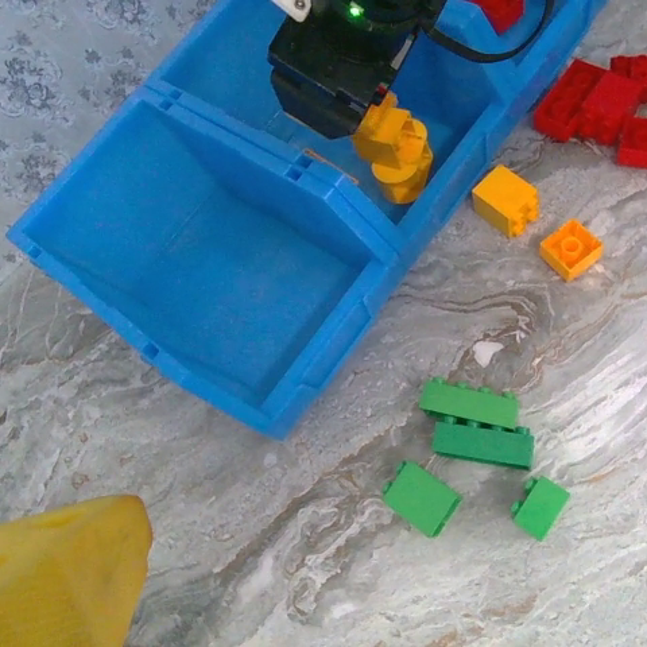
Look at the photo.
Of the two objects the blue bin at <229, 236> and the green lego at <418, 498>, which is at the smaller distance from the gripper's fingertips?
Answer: the green lego
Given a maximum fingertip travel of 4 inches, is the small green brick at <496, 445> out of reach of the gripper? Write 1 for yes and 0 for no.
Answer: 1
